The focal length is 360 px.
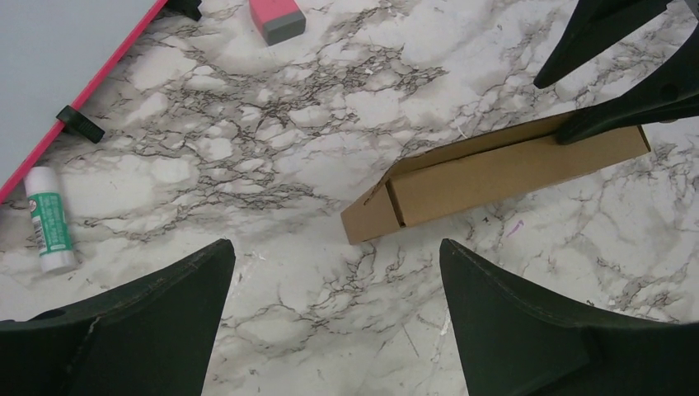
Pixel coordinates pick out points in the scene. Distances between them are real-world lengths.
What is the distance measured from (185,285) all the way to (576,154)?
25.0 cm

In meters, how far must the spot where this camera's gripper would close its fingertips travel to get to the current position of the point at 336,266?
0.172

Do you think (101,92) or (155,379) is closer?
(155,379)

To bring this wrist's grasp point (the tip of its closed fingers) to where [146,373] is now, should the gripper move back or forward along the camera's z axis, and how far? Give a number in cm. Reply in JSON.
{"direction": "back", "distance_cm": 6.4}

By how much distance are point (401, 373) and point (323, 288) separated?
0.099m

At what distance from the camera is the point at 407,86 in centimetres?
37.9

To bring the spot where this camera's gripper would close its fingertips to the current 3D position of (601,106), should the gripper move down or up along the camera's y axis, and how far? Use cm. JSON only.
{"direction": "up", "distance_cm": 7.3}

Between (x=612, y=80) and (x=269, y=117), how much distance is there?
0.425 meters

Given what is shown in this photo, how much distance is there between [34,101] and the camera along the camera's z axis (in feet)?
0.857

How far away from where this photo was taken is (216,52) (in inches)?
13.60

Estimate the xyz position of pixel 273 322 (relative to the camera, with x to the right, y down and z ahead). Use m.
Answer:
(-0.066, 0.100, 0.295)

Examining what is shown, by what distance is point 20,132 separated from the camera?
259 millimetres

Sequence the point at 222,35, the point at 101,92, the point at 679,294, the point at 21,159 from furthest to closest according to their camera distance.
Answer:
the point at 679,294 → the point at 222,35 → the point at 101,92 → the point at 21,159

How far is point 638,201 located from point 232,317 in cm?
44.9

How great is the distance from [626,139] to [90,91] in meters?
0.413

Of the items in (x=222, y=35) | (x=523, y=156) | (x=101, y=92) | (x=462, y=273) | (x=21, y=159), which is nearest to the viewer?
(x=462, y=273)

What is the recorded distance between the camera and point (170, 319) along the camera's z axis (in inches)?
3.77

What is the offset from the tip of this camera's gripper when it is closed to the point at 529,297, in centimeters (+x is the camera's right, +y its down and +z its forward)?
(5.0, 0.4, -6.4)

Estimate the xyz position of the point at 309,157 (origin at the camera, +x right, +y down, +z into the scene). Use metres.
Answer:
(-0.041, -0.042, 0.337)

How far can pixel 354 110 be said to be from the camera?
0.359 metres

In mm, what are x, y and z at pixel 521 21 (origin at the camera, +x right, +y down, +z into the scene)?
(209, -224, 438)

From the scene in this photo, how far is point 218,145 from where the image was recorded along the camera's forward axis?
0.323m

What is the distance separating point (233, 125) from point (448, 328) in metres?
0.270

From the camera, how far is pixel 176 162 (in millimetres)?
312

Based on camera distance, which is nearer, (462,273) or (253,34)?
(462,273)

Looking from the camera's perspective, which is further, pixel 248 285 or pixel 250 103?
pixel 250 103

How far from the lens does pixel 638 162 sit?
0.418 metres
